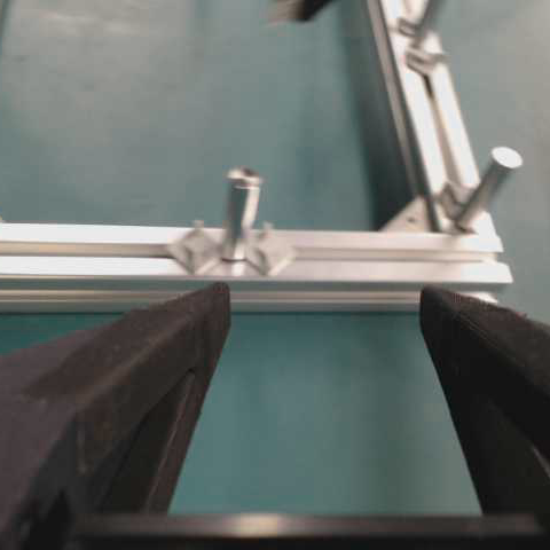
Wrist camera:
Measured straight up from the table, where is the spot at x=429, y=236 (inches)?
Its height is 1.2 inches.
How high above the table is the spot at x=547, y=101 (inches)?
It's 0.0 inches up.
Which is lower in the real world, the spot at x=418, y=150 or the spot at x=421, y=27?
It's the spot at x=418, y=150.
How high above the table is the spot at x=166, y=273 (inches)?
It's 1.2 inches up.
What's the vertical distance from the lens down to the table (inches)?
It's 12.3 inches up.
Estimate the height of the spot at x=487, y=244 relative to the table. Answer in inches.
It's 1.1 inches up.
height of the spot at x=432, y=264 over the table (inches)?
Its height is 1.0 inches.
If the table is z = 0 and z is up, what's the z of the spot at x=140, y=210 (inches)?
Its height is 0.0 inches.
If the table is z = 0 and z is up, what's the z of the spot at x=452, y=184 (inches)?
It's 1.2 inches up.
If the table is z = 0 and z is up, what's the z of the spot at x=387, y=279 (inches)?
It's 1.1 inches up.
